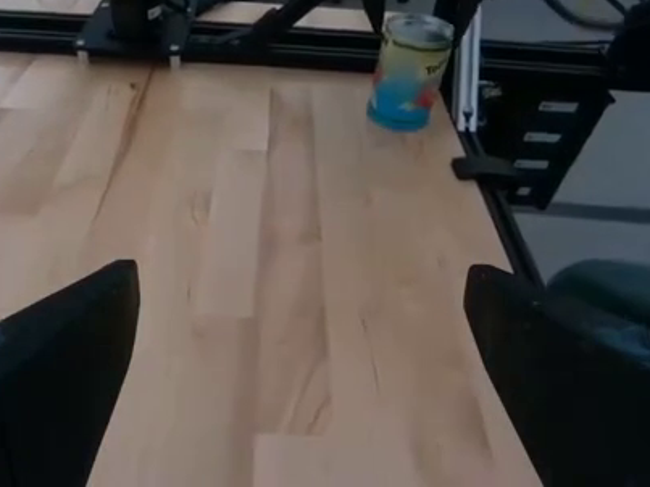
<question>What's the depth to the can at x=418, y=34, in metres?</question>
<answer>Around 0.488 metres.</answer>
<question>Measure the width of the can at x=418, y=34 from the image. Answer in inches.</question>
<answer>The can at x=418, y=34: about 2.5 inches.</answer>
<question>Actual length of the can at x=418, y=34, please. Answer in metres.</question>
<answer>It comes to about 0.113 metres.</answer>
